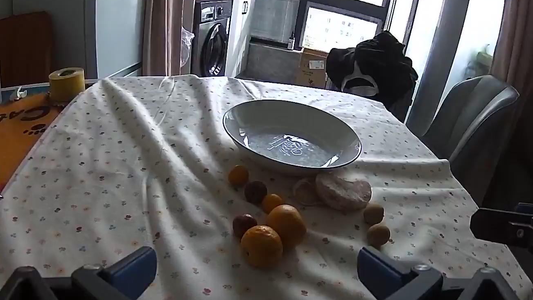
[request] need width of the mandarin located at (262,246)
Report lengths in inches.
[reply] 1.4 inches.
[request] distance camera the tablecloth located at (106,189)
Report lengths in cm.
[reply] 32.7 centimetres.
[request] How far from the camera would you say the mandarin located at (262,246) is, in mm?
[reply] 261 millimetres.
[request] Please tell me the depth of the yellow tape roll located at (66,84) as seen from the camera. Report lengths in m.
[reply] 0.498 metres.
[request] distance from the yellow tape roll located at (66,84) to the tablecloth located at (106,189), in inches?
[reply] 13.0 inches.
